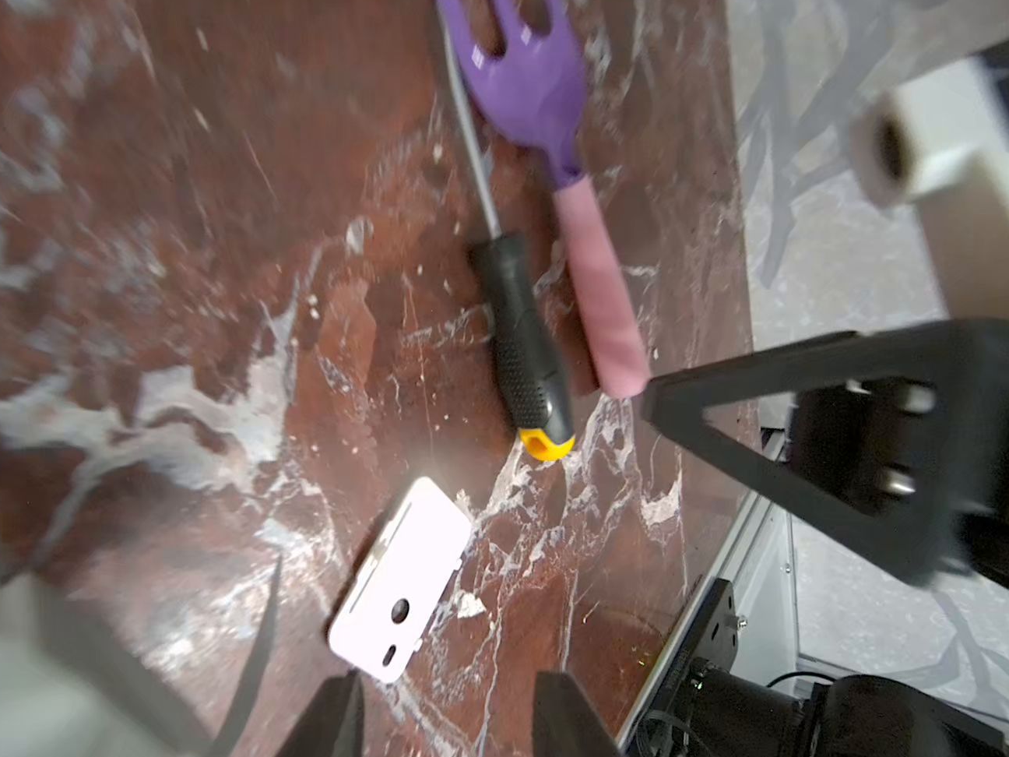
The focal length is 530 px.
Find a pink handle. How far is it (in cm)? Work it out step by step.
Position in the image: (618, 353)
Edge pixels: (570, 184), (630, 396)
Size in the image = √((630 - 570)² + (396 - 184)²) = 220 px
Physical size ≈ 10.0 cm
Depth = focal length × physical size / size in the image = 530 × 10.0 / 220 = 24.1 cm
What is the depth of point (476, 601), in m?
0.213
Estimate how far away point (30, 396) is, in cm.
11.0
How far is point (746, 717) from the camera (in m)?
0.322
